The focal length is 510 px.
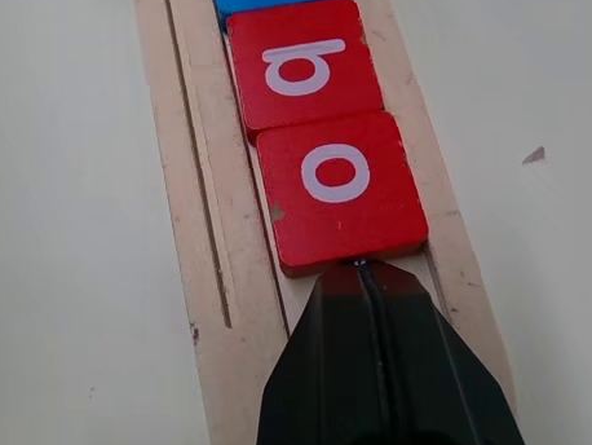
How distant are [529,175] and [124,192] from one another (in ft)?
0.29

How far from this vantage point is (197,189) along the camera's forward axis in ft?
0.35

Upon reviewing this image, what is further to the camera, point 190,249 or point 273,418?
point 190,249

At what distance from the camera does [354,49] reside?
0.11 meters

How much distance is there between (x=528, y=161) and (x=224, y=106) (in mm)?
69

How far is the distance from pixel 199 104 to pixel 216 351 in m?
0.05

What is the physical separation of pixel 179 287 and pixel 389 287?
45mm

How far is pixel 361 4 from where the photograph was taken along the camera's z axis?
0.393 ft

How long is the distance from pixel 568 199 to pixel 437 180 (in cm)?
3.0

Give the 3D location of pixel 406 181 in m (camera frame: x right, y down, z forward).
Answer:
(0.022, -0.008, 0.103)

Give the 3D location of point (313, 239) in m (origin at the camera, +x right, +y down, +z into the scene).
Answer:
(0.003, 0.003, 0.099)

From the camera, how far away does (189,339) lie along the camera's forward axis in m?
0.10

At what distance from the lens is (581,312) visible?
4.10 inches

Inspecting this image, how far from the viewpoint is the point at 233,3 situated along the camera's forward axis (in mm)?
113

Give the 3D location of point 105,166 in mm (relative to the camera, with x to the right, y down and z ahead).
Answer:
(-42, -12, 113)

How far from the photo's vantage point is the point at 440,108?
116 millimetres

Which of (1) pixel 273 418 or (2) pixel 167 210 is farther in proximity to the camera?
(2) pixel 167 210

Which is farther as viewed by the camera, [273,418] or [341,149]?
[341,149]

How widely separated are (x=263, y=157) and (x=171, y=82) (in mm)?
29

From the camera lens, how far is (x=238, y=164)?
108 millimetres

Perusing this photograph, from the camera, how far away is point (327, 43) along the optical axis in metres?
0.11
